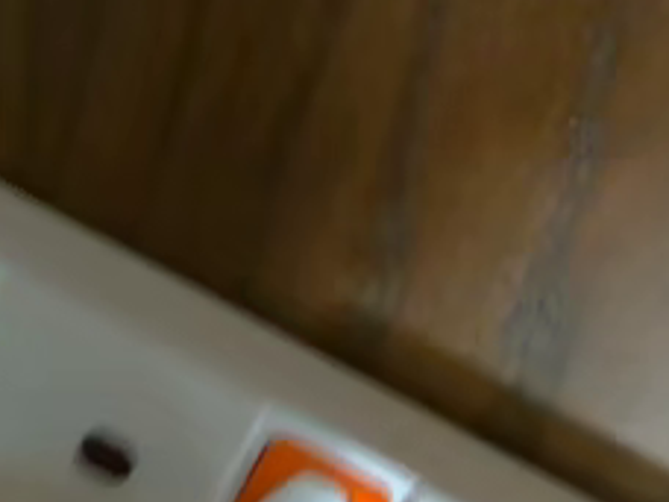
Operator: At what distance from the camera does the spot at [124, 215] appear, in cm? Leave out the unit.
Robot: 11.9
Operator: Quick one: depth of the spot at [297, 145], in cm? Leave out the unit.
Robot: 11.2
Operator: What's the depth of the spot at [280, 139] in this frame, in cm? Leave out the unit.
Robot: 11.2
Operator: Depth estimate for the spot at [259, 397], please. (in cm) Leave out the unit.
Robot: 10.4
Operator: How much distance separates the camera from the spot at [227, 145], in cm? Leave out the unit.
Robot: 11.4
Operator: Guess how far the spot at [415, 180] is from the lens. (in cm) Leave out the unit.
Robot: 11.1
Operator: The spot at [453, 245] is how far from the camera, in cm? Leave out the unit.
Robot: 11.3
